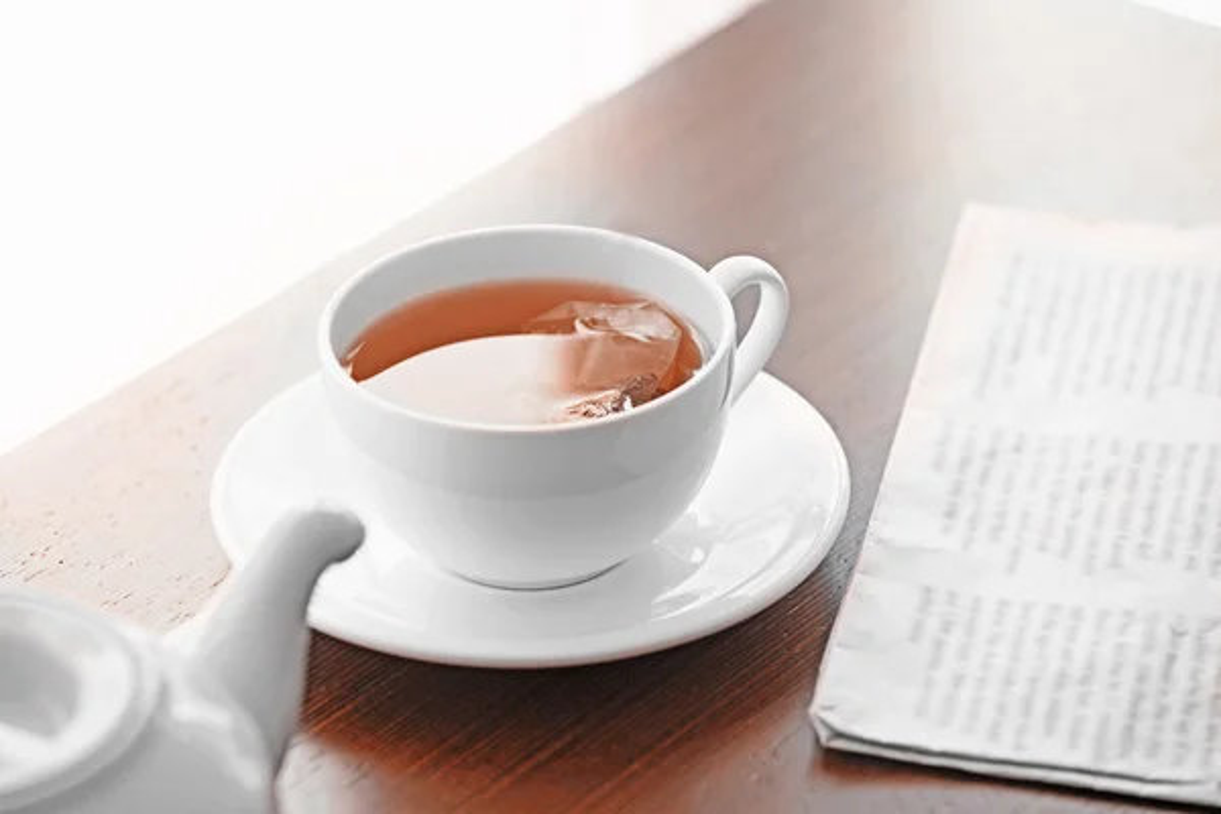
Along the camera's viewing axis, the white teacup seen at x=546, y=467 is 0.636m out.
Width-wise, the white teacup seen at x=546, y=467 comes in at 0.103m.
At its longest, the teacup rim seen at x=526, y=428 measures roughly 0.097m.
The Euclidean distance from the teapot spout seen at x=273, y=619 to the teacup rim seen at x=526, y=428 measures 0.090m.
